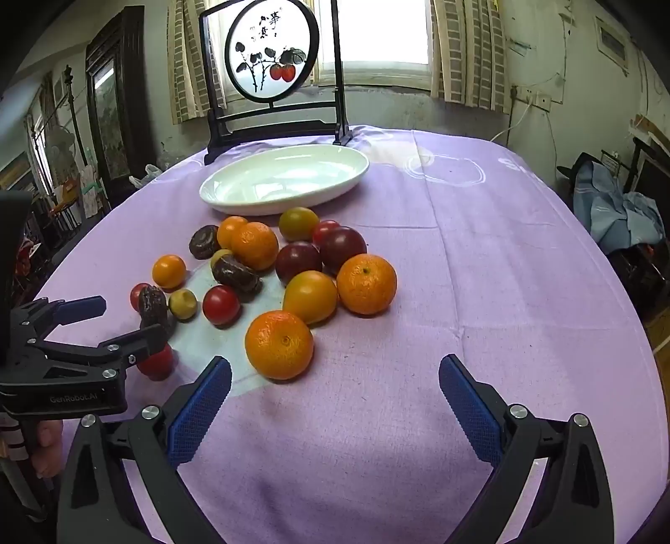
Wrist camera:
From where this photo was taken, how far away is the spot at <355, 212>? The depth is 30.2 cm.
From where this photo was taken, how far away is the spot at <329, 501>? The depth is 10.0 cm.
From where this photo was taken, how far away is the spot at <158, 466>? The depth is 4.1 cm.
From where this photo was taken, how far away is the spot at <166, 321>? The depth is 17.4 cm.
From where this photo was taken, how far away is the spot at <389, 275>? The depth is 17.7 cm.
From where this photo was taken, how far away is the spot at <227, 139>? The depth is 57.3 cm.
